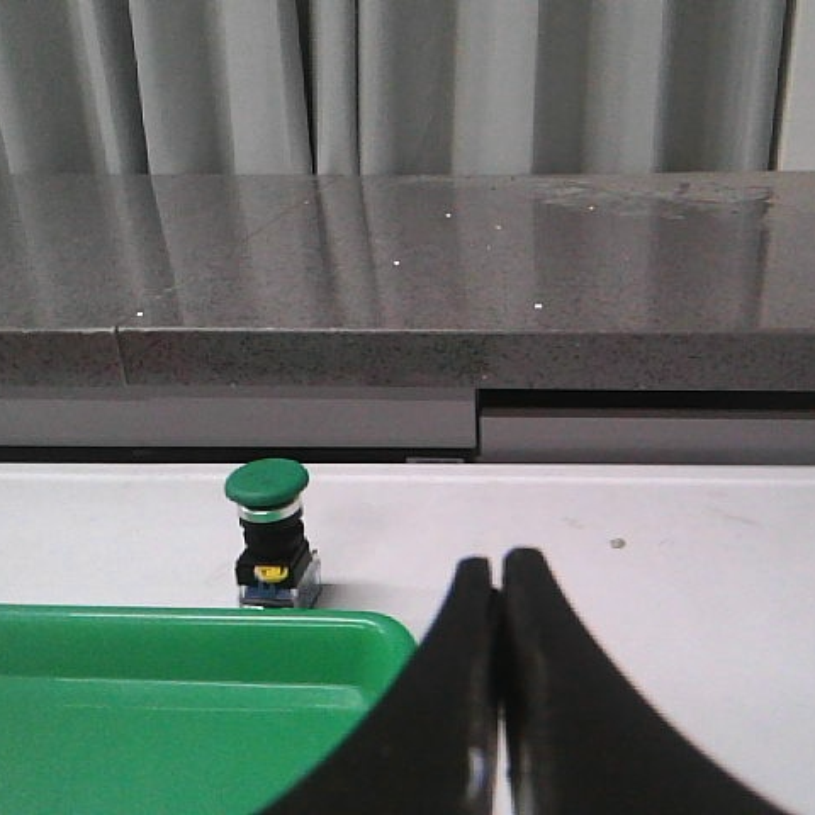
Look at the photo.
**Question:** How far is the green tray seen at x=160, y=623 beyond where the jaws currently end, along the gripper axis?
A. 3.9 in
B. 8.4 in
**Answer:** B

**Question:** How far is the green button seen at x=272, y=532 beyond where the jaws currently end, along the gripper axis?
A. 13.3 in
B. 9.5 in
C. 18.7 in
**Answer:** B

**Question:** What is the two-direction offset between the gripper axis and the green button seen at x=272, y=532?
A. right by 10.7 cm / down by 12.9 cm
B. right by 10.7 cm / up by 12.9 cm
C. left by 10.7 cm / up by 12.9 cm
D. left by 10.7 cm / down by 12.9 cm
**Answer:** D

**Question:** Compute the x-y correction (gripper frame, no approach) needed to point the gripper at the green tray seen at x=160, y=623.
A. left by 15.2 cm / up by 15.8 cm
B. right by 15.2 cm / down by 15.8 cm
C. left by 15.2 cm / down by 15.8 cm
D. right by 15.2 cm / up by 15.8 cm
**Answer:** C

